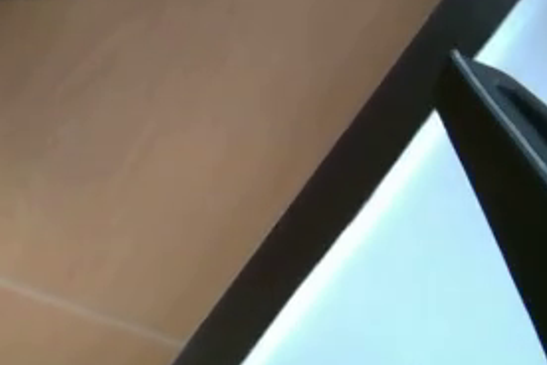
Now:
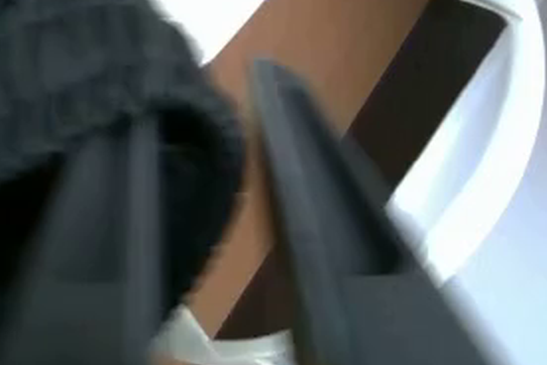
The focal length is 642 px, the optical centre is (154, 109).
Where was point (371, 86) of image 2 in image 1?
out of view
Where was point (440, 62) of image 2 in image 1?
out of view
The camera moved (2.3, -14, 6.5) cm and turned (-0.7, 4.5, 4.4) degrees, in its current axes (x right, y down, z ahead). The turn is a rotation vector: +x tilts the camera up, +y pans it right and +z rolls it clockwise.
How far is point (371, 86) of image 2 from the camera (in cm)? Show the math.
Match in image 1: out of view, so can't triangulate
Depth by eye ≈ 66.8 cm
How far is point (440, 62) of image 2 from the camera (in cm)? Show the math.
Match in image 1: out of view, so can't triangulate
Depth by eye ≈ 63.3 cm
